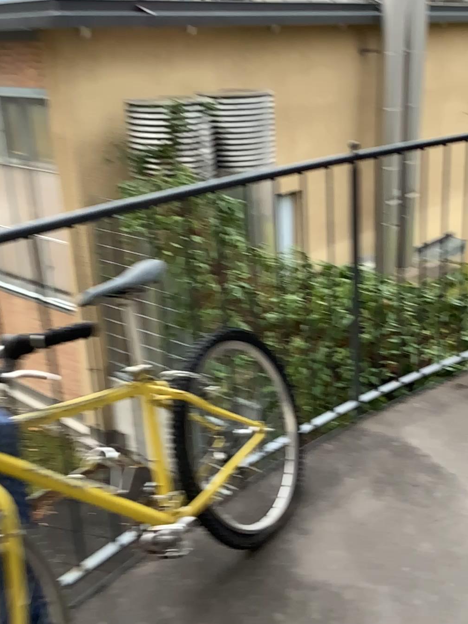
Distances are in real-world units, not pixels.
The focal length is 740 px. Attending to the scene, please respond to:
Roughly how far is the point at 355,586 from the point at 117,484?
0.69 metres

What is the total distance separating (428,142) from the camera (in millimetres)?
2864

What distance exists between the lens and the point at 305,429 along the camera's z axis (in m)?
2.64

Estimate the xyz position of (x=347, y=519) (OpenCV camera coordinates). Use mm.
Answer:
(349, 636, 2262)

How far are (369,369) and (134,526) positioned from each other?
1392 millimetres

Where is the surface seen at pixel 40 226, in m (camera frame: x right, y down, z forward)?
(-0.47, -0.21, 1.83)

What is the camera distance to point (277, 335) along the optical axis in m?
2.56

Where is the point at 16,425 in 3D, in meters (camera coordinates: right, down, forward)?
(-0.45, 0.24, 1.56)

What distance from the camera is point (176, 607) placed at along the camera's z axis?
1946mm

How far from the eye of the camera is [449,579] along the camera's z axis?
1997 mm

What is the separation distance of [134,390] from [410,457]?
1153mm

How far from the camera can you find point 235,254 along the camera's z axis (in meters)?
2.33

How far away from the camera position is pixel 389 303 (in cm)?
291

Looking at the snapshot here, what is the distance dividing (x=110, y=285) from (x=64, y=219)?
7.9 inches

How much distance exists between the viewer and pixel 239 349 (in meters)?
2.33

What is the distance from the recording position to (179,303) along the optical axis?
6.97 feet
